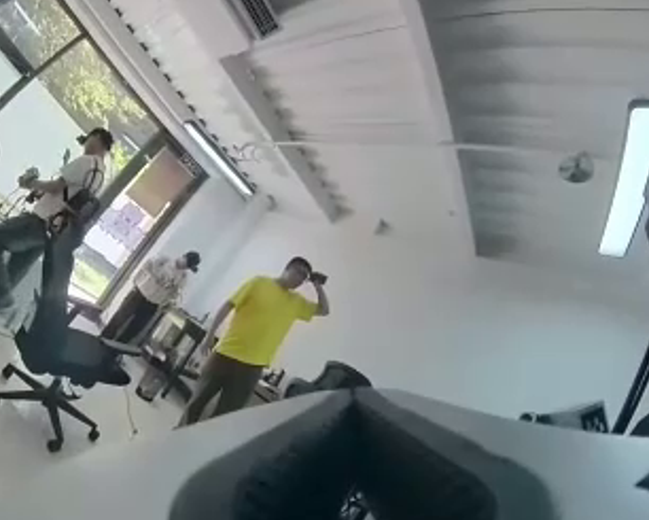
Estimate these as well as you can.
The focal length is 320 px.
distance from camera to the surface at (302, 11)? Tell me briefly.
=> In this image, the depth of the surface at (302, 11) is roughly 8.6 feet.
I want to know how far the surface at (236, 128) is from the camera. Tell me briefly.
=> In this image, the depth of the surface at (236, 128) is roughly 17.7 feet.
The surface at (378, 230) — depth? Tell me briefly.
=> From the lens, the surface at (378, 230) is about 18.0 feet away.
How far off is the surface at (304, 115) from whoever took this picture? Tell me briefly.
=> The camera is separated from the surface at (304, 115) by 13.5 feet.
